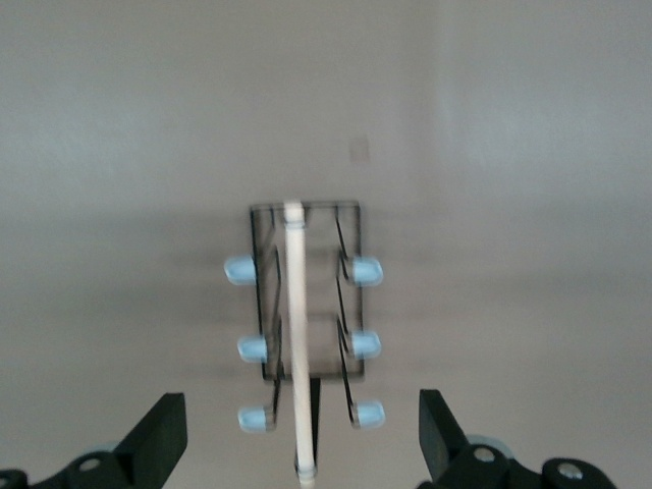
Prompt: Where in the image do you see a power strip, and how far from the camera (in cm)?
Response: I can't tell, because I don't see any power strip.

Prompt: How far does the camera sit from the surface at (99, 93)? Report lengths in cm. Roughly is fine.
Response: 45 cm or so.

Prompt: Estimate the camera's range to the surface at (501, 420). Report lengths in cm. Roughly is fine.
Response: Its depth is about 53 cm.

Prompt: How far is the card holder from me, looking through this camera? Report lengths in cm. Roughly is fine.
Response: No card holder in view, so I can't say.

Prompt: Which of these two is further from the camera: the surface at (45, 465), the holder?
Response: The surface at (45, 465) is the more distant one.

